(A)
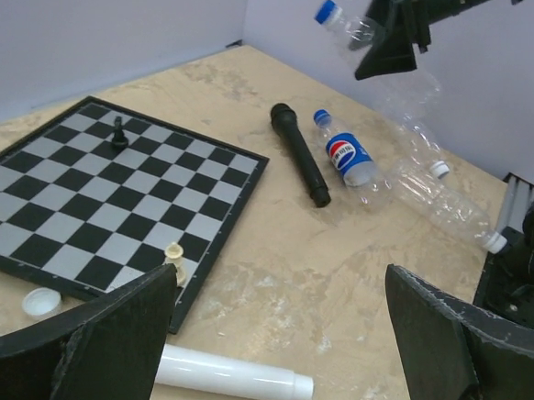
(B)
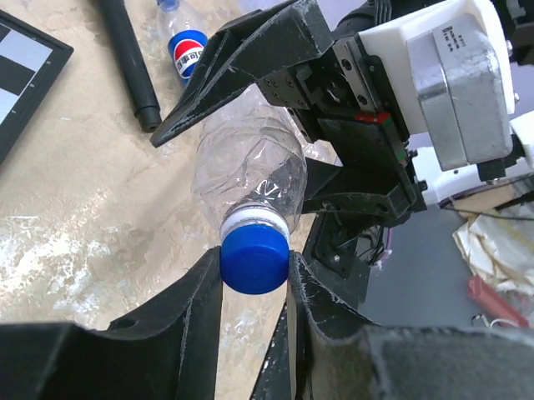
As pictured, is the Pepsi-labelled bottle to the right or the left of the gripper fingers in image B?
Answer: left
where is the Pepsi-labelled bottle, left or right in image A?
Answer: right
